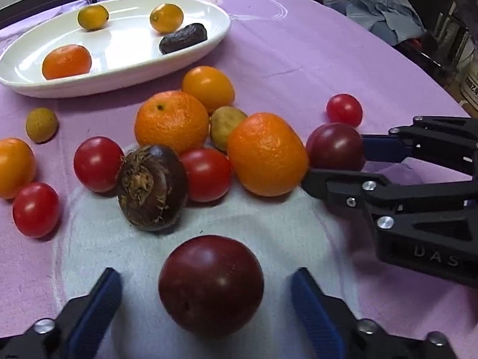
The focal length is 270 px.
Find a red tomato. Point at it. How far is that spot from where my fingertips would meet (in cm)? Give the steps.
Where the fingertips would meet: pixel (204, 273), depth ≈ 13.1 cm
Red tomato: pixel (208, 168), depth ≈ 13.3 cm
Ahead = object depth - fingertip depth = 13.3 - 13.1 = 0.2 cm
Right of the fingertips ≈ 0.2 cm
Down from the fingertips ≈ -5.2 cm
Distance = √(ahead² + right² + down²) = √(0.2² + 0.2² + (-5.2)²) = 5.2 cm
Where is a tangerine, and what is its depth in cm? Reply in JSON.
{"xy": [269, 158], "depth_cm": 12.3}
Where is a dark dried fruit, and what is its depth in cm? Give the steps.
Position in the image: (151, 188)
Edges: (152, 145), (152, 231)
Size in pixels = 231 - 145 = 86 px
Actual size ≈ 4.0 cm
Depth = focal length × actual size / size in pixels = 270 × 4.0 / 86 = 12.6 cm
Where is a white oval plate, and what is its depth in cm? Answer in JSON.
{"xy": [127, 57], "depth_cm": 22.9}
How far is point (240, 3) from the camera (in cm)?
34.0
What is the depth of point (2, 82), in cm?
16.1
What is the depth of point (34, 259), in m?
0.124
